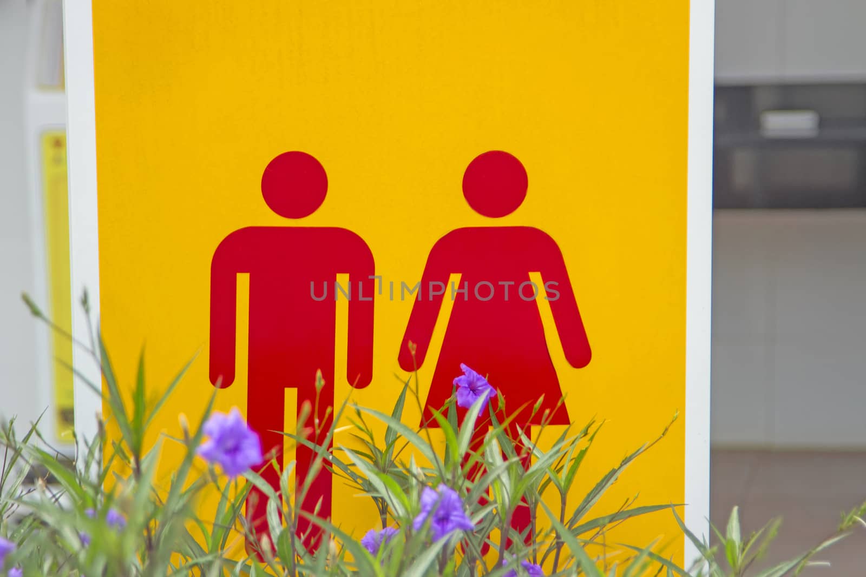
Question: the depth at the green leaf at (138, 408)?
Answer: 86.1 cm

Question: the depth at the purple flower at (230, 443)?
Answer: 85.2 cm

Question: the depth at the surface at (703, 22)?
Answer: 122.7 cm

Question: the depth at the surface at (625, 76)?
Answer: 124.0 cm

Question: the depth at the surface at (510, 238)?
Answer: 126.0 cm

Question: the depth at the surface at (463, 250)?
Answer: 126.5 cm

